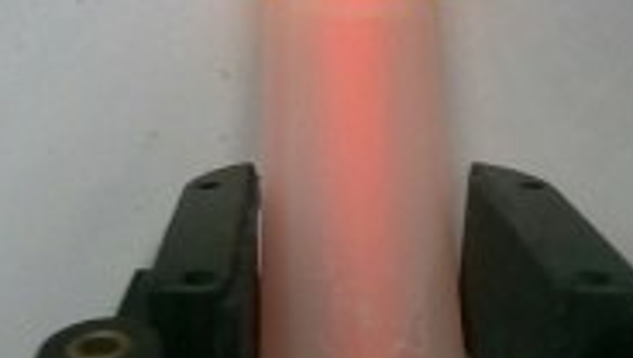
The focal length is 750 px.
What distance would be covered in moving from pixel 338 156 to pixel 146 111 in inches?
1.67

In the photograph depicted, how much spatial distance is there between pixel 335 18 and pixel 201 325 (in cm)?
5.2

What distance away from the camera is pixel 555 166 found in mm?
118

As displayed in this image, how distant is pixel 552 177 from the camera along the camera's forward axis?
11.7cm

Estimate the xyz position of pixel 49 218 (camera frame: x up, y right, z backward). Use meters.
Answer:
(-0.006, -0.041, -0.113)

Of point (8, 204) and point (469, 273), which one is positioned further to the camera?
point (8, 204)

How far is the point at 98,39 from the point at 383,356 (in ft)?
0.258

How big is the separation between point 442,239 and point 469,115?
37 millimetres

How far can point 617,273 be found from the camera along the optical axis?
2.72 inches

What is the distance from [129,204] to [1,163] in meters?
0.022

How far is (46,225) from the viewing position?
0.369 feet

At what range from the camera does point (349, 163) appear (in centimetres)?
9.4

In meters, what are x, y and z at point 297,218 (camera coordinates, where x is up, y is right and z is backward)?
(-0.005, -0.002, -0.091)

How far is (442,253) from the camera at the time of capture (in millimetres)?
90

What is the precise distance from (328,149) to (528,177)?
25 millimetres

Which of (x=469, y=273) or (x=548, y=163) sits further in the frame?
(x=548, y=163)

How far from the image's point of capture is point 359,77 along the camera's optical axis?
0.100 metres

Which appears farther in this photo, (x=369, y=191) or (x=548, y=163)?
(x=548, y=163)

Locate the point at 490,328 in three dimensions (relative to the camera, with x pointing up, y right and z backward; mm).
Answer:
(-17, 20, -84)

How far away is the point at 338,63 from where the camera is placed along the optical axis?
0.331ft

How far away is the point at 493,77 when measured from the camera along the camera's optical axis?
0.127m
